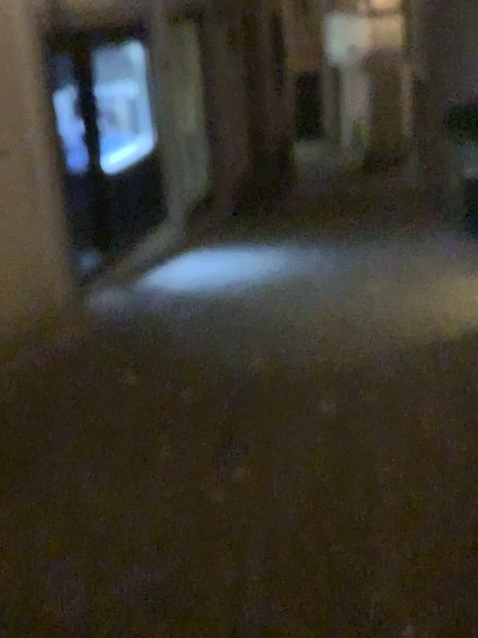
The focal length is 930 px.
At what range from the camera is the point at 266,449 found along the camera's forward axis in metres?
4.17

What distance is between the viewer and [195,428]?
440 cm

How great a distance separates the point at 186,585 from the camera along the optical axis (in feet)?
10.1

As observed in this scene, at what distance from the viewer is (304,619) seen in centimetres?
284

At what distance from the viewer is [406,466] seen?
12.9 feet

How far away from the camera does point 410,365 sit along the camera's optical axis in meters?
4.90

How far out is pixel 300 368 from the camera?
4.98 metres

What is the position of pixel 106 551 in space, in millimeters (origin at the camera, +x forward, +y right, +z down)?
(3344, -477, 834)

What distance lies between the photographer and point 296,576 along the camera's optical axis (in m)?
3.11

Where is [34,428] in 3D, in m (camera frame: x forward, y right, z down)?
(4.44, -0.98, 0.52)

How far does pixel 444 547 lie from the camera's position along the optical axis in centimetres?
321

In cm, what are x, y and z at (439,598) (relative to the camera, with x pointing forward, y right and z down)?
(288, 62, 86)
